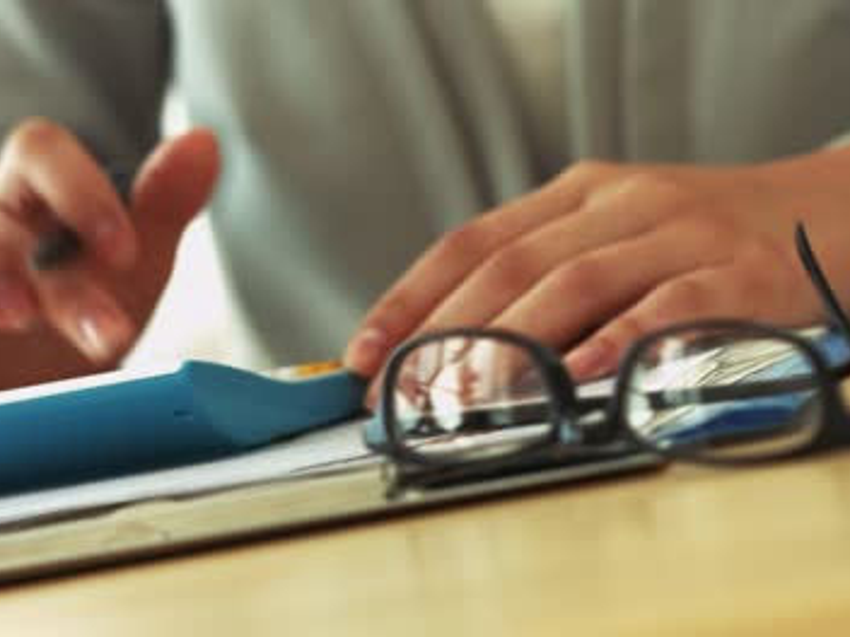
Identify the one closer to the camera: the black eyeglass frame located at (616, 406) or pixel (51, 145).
The black eyeglass frame located at (616, 406).
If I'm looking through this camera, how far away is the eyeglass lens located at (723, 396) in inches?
24.1 in.
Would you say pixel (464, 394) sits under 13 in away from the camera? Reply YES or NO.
NO.
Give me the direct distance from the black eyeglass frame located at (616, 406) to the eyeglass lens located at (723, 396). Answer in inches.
1.4 in.
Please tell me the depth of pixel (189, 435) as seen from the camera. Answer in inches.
27.6 in.
